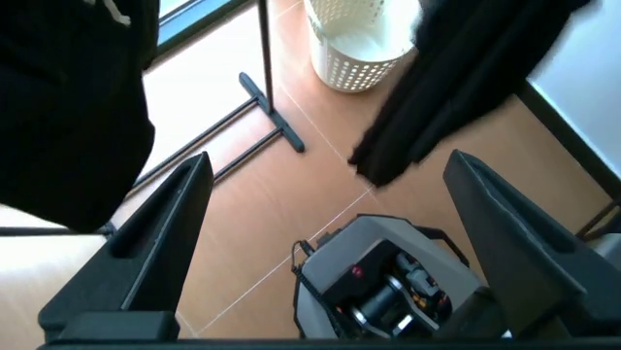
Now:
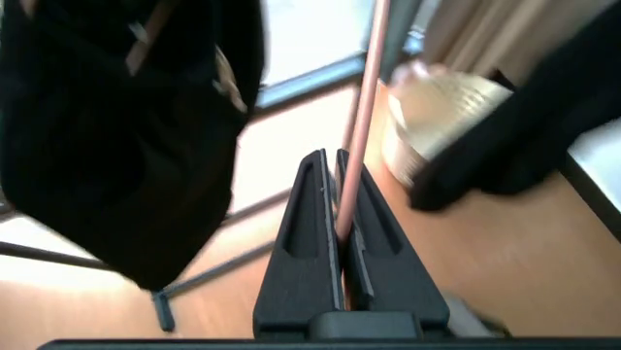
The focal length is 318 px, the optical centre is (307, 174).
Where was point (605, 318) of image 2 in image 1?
[515, 166]
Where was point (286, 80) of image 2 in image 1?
[188, 0]
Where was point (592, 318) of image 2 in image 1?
[506, 169]
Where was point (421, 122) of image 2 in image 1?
[338, 20]
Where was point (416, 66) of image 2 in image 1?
out of view
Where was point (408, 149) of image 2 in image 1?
[330, 50]
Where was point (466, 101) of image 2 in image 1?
out of view
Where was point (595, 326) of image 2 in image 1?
[508, 175]
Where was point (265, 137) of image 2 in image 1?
[183, 70]
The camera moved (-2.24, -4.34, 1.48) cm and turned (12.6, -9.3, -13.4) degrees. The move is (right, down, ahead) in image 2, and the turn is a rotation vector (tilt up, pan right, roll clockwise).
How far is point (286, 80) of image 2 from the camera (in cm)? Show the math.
In image 1: (188, 0)
Lens distortion: small
With the camera's turn undone = (188, 0) rotated by (-12.6, 9.3, 13.4) degrees = (282, 72)
Shift in y = 72 − 80 = -8 px, too small to triangulate
Depth by eye ≈ 141.7 cm
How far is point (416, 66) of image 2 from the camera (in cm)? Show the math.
In image 1: out of view, so can't triangulate
Depth by eye ≈ 157.3 cm
